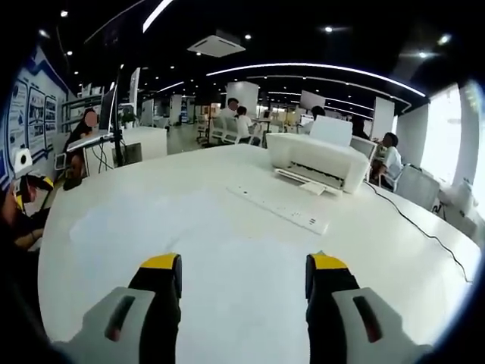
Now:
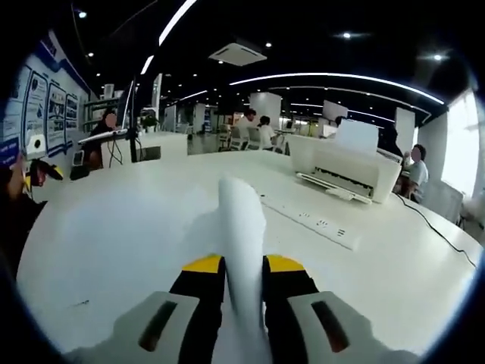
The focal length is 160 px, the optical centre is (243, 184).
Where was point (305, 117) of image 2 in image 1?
[282, 105]
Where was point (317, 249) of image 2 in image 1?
[292, 235]
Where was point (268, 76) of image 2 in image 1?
[246, 66]
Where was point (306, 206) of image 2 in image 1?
[282, 200]
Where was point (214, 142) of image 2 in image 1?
[190, 133]
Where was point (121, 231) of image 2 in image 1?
[131, 236]
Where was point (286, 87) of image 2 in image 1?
[264, 76]
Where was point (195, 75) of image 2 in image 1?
[172, 67]
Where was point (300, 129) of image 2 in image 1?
[277, 116]
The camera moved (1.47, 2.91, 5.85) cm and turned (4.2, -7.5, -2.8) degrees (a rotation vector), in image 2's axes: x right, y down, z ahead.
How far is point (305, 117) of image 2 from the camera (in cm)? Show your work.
In image 1: (282, 105)
Lens distortion: too large to triangulate
Depth ≈ 461.1 cm
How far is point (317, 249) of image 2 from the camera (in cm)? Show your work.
In image 1: (292, 235)
Lens distortion: too large to triangulate
Depth ≈ 20.9 cm
